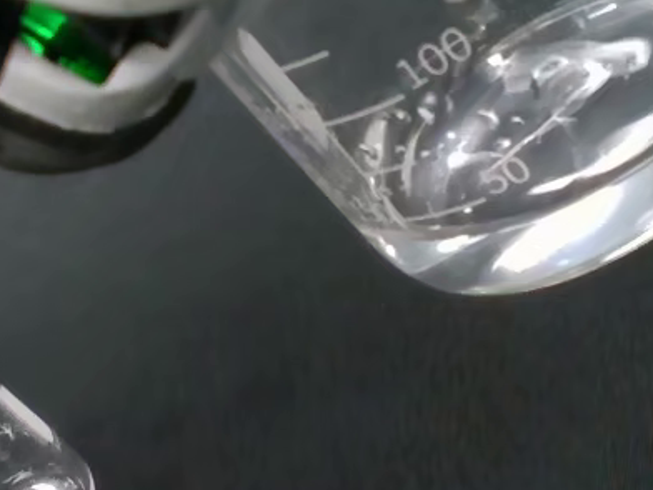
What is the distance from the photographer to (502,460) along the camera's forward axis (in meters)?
0.215

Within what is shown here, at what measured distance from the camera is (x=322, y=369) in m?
0.268

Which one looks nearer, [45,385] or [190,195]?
[45,385]

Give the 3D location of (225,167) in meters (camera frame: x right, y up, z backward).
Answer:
(-0.038, 0.030, -0.387)

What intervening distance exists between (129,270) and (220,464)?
12.5cm

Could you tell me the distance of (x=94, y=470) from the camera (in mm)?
289

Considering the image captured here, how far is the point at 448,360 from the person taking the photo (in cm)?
24.5

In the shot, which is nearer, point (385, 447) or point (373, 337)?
point (385, 447)

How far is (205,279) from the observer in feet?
1.100

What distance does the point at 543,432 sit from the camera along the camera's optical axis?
0.215 meters

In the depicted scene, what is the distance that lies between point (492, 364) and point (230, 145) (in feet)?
0.625

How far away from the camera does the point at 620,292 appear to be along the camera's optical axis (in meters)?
0.233

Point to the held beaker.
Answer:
(525, 95)

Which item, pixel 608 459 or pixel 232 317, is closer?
pixel 608 459

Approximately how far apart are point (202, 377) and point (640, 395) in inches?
5.17

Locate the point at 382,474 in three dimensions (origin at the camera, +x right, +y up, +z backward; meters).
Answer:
(0.013, -0.052, -0.229)

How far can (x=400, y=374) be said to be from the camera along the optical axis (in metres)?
0.251

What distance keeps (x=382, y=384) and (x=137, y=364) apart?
10.0cm
